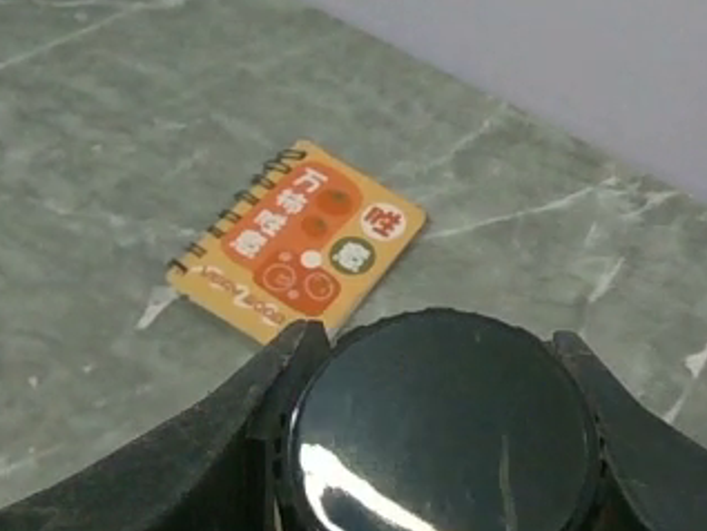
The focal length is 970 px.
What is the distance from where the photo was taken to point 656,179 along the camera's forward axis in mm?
502

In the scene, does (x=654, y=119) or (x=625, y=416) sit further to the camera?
(x=654, y=119)

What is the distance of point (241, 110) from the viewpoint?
0.54 metres

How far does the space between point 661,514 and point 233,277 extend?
1.296 feet

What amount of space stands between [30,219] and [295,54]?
17.1 cm

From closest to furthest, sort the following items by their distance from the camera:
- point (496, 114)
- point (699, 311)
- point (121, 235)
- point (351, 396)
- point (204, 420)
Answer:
point (351, 396)
point (204, 420)
point (699, 311)
point (121, 235)
point (496, 114)

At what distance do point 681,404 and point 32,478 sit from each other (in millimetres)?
281

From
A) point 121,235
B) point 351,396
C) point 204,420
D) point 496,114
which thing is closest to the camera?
point 351,396

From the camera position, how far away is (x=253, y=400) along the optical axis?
116 mm

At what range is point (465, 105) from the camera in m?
0.54

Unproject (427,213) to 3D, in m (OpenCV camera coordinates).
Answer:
(0.039, -0.027, 0.494)

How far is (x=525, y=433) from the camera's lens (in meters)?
0.08

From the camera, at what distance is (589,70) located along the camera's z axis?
48.7 centimetres

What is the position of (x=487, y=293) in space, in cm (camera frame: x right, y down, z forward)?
(6.5, 1.3, 46.3)

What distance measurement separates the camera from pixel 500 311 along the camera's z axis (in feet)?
1.50

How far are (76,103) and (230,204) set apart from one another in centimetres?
11.3

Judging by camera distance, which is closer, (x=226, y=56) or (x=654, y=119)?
(x=654, y=119)

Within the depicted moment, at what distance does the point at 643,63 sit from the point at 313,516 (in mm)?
423

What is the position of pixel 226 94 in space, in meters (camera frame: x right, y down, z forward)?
(-0.068, -0.095, 0.545)

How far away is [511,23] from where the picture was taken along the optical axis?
1.647 ft

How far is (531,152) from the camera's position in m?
0.51

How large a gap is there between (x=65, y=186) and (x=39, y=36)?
11.7cm

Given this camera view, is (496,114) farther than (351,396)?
Yes
